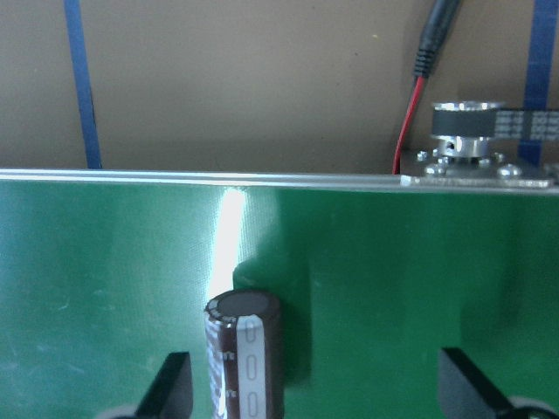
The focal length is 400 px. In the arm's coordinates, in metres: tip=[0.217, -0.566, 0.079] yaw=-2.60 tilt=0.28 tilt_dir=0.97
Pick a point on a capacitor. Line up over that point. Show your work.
Capacitor: at (244, 358)
Going straight down, the gripper lands at: (314, 349)
Offset right in the image ≈ -0.023 m
Offset up in the image ≈ 0.006 m (measured parallel to the ground, though from here the point appears below the landing spot)
Image right, in the arm's axes = (cos(yaw), sin(yaw)) = (cos(-2.60), sin(-2.60)) = (-0.857, -0.516)
Image up, in the arm's axes = (-sin(yaw), cos(yaw)) = (0.516, -0.857)
Move = offset right * image right + offset up * image up = -0.023 * (-0.857, -0.516) + 0.006 * (0.516, -0.857) = (0.023, 0.007) m
New position = tip + move = (0.217, -0.566) + (0.023, 0.007) = (0.240, -0.559) m
Length of the move = sqrt(0.023^2 + 0.007^2) = 0.024 m
Lined up to begin with (within 0.02 m)? 0.024 >= 0.02, so no
